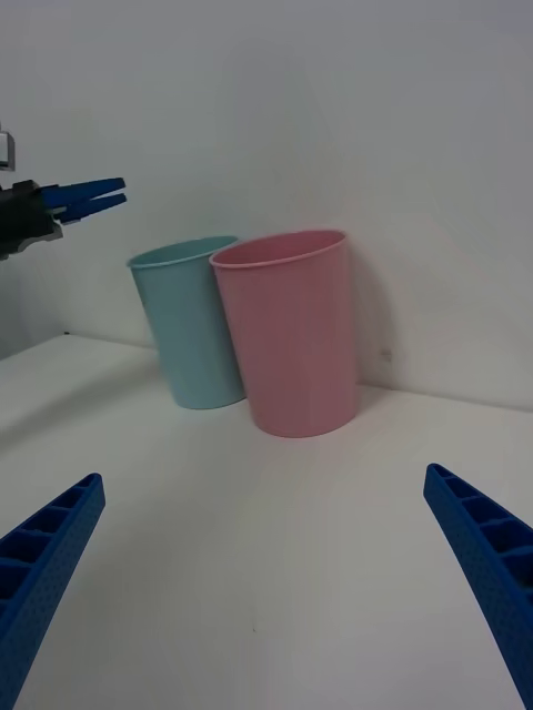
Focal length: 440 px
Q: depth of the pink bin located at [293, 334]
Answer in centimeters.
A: 47.4 centimeters
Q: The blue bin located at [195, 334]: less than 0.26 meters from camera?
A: no
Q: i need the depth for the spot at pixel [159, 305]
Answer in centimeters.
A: 57.3 centimeters
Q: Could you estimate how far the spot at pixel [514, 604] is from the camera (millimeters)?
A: 92 millimeters
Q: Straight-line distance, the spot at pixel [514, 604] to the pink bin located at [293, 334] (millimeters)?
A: 391 millimeters
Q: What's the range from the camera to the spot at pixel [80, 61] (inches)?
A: 27.2 inches
